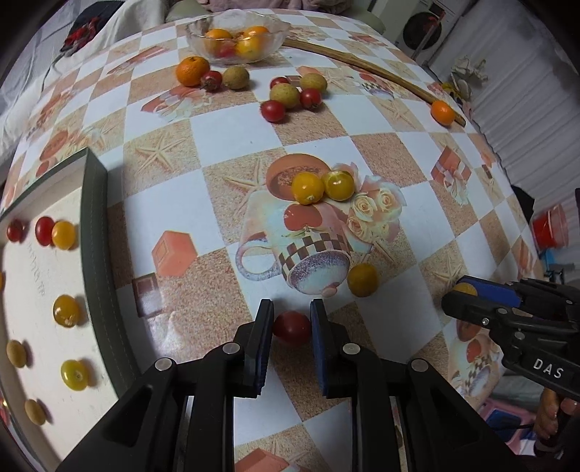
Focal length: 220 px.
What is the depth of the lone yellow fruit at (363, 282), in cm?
13.8
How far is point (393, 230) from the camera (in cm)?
16.4
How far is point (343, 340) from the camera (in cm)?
8.7
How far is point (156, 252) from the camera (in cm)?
12.6
